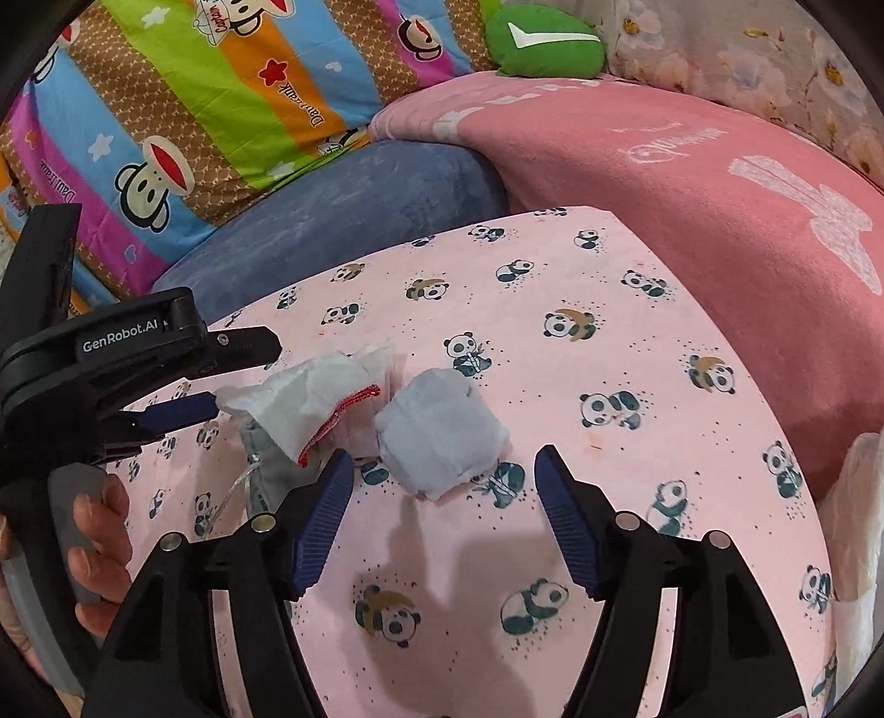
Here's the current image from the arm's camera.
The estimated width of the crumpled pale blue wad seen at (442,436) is 5.5 cm.
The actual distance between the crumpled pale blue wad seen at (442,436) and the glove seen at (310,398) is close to 6.9 cm.
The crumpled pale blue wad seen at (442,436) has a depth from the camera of 14.9 cm.
